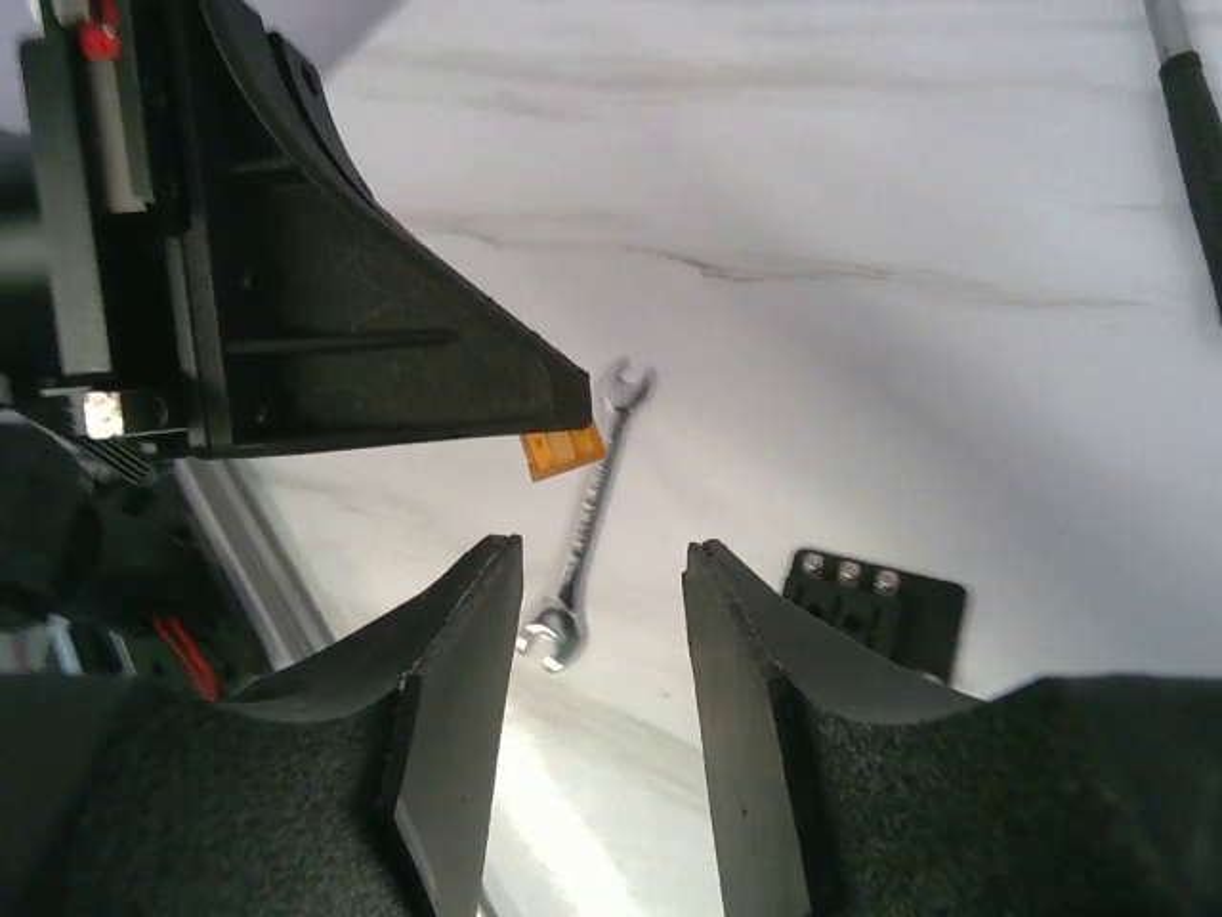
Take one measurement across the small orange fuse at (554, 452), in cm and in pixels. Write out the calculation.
Real size ≈ 1.9 cm
Opposite edges: (525, 459), (603, 443)
Size in the image = sqrt((603 - 525)^2 + (459 - 443)^2) = 80 px
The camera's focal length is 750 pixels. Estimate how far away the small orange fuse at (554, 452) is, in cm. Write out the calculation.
Distance = focal length * real size / size in the image = 750 * 1.9 / 80 = 17.8 cm
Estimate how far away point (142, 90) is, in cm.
14.6
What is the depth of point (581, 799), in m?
0.322
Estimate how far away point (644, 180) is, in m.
0.432
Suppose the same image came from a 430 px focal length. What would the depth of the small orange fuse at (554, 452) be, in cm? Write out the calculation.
Distance = focal length * real size / size in the image = 430 * 1.9 / 80 = 10.2 cm
